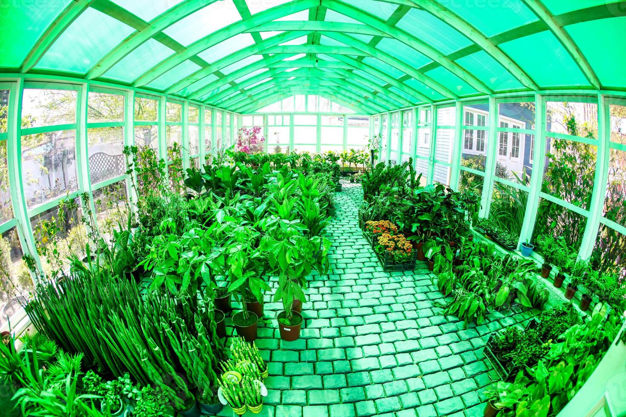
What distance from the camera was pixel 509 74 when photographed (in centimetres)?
464

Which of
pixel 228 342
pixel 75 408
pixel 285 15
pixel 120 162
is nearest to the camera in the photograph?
pixel 75 408

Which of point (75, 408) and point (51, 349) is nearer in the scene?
point (75, 408)

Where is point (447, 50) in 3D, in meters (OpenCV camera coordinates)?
(2.06, -2.42, 4.79)

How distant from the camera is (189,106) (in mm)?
9234

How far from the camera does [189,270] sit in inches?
106

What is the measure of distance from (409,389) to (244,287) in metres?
1.79

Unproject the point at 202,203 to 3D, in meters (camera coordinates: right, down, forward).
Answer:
(-1.90, -0.09, 5.38)

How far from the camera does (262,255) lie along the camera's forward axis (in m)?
2.94

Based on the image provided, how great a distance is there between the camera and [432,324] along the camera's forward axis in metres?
3.78

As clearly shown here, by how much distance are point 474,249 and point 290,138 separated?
40.1ft

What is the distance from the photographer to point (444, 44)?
4.67 meters

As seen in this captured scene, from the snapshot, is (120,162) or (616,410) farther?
(120,162)

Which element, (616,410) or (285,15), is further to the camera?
(285,15)

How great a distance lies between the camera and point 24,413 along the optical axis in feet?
6.07

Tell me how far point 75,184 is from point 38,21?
246 cm

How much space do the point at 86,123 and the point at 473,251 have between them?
6165 millimetres

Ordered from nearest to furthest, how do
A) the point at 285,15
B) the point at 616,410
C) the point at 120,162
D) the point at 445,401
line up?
the point at 616,410, the point at 445,401, the point at 285,15, the point at 120,162

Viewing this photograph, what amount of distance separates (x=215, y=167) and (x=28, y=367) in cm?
645

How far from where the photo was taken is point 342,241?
631 centimetres

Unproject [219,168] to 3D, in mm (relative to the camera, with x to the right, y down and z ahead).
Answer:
(-2121, -917, 7145)

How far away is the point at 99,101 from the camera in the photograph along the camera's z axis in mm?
5047

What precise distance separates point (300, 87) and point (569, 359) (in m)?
12.9
